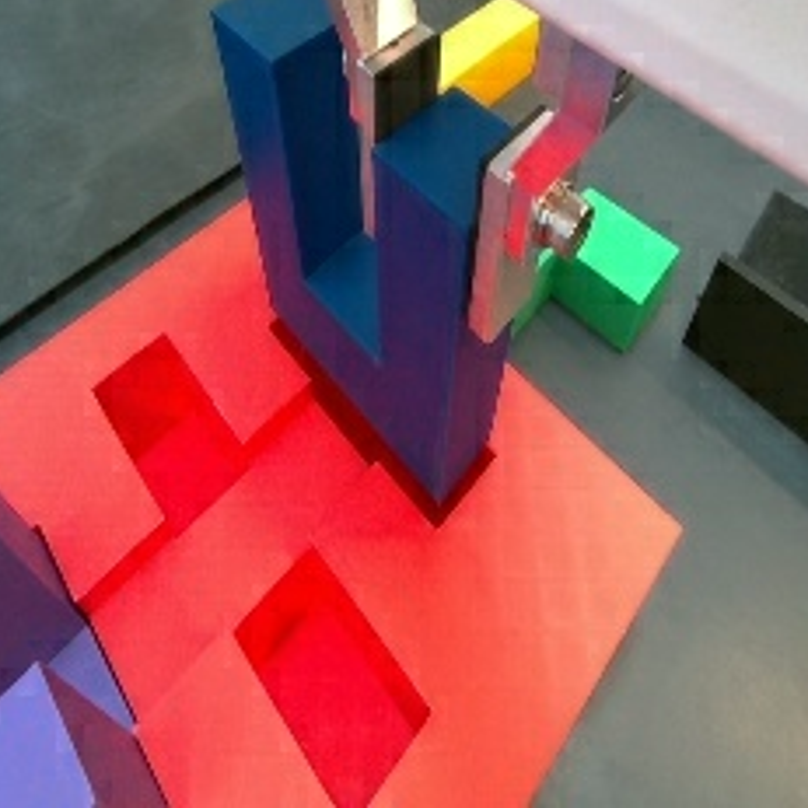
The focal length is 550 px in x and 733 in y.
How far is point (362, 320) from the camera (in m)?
0.19
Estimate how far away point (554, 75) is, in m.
0.10
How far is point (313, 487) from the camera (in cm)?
21.5
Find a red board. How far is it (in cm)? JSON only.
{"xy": [473, 645], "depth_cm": 17.7}
